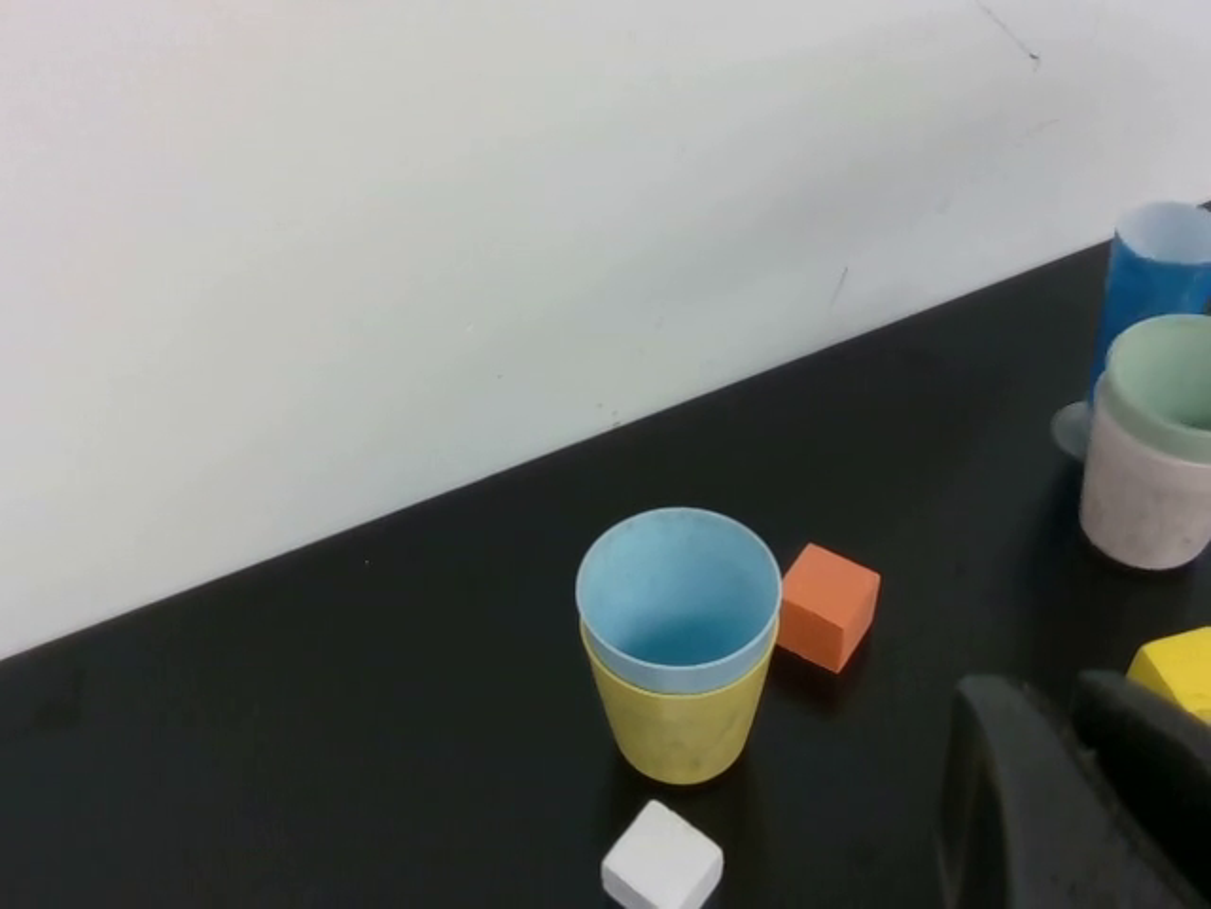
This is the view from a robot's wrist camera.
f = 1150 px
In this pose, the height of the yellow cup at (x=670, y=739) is 3.1 in.
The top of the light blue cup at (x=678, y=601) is 4.5 in above the table.
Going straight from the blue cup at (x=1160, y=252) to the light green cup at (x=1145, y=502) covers 4.7 in.
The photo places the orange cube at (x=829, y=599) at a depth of 20.5 in.
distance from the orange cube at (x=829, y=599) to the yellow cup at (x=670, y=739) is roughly 4.3 in
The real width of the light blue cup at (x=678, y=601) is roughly 3.0 in.
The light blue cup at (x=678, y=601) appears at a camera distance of 18.9 in.
